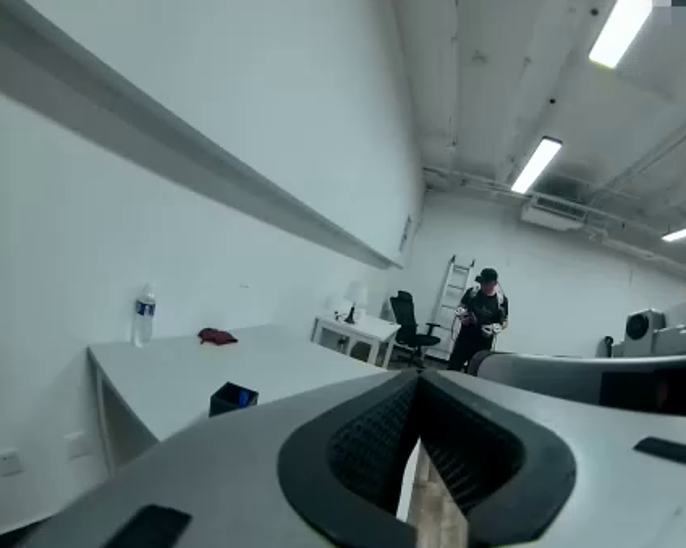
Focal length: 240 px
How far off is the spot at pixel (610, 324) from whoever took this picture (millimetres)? It's roughly 2561 mm from the lens.
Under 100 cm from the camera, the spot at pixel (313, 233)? No.
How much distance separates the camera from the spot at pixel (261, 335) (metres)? It's about 1.272 m away.
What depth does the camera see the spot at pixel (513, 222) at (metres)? 3.421 m or so.
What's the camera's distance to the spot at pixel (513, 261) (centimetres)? The spot at pixel (513, 261) sits about 337.2 cm away.
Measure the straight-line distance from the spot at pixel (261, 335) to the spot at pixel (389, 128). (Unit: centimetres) Looks like 179.3 cm.
